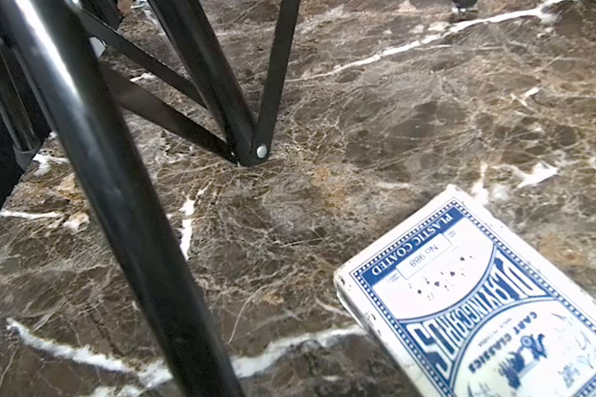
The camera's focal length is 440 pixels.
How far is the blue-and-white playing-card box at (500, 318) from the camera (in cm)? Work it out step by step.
Actual span ≈ 6.4 cm
Endpoints: (422, 395), (554, 267)
Apparent span = √((554 − 422)² + (395 − 267)²) = 184 px
Distance = focal length × actual span ÷ apparent span = 440 × 6.4 ÷ 184 = 15.3 cm
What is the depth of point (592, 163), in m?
0.20
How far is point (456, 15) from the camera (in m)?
0.30
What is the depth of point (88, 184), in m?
0.09
